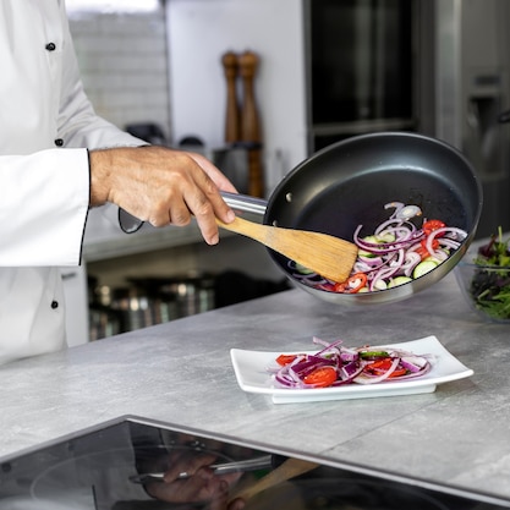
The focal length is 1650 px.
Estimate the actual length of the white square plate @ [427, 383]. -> 0.29m
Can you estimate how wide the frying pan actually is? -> 0.23m
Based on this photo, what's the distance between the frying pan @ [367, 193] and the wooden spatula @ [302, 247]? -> 0.23m
